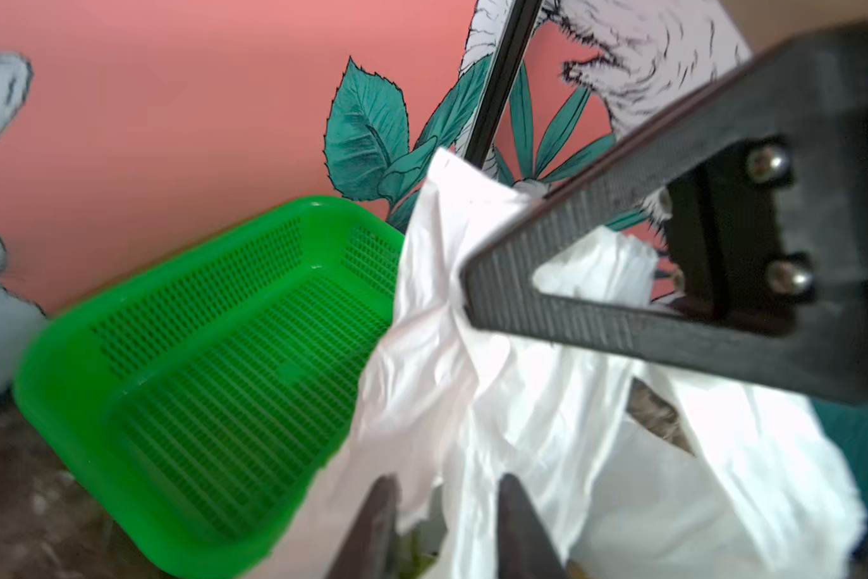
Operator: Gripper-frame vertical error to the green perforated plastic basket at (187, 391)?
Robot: 22.9 cm down
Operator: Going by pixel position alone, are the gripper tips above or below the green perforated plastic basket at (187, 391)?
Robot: below
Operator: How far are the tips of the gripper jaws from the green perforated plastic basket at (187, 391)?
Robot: roughly 43.8 cm
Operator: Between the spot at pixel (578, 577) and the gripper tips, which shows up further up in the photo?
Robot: the gripper tips
